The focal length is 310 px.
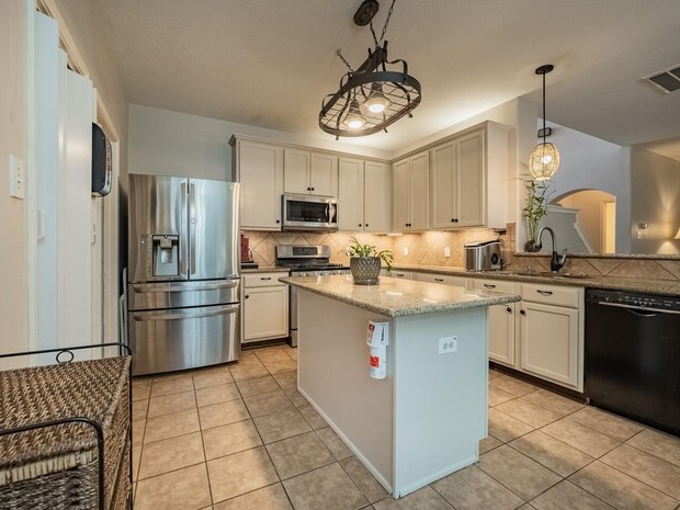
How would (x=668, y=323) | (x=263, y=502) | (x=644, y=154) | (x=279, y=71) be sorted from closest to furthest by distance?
(x=263, y=502), (x=668, y=323), (x=279, y=71), (x=644, y=154)

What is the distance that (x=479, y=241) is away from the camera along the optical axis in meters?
3.70

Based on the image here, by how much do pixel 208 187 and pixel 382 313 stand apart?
7.92ft

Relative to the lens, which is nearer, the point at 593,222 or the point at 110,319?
the point at 110,319

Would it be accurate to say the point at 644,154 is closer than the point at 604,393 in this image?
No

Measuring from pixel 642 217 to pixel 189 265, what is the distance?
6791 millimetres

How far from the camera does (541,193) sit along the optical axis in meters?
3.38

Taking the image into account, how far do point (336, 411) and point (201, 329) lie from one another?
1670 millimetres

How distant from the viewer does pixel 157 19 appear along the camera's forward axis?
215 cm

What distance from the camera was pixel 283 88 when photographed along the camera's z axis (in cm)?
306

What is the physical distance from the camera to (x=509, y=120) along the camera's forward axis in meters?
3.35

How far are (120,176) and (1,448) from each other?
2.97m

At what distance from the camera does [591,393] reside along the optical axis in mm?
2281

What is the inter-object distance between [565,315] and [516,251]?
106 cm

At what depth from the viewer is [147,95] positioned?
3.22 m

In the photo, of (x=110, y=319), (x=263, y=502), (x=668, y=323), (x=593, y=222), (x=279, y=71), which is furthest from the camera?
(x=593, y=222)

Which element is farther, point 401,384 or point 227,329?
point 227,329

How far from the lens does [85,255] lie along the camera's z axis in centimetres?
141

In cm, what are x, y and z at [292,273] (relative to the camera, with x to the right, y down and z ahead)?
(-58, 22, 375)

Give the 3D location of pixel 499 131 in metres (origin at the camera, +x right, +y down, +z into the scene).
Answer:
(1.67, -1.30, 3.29)

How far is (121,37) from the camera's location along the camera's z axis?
92.2 inches

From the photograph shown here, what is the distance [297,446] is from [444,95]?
3383 mm

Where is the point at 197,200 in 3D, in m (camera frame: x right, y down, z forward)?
(-1.35, -0.52, 2.97)
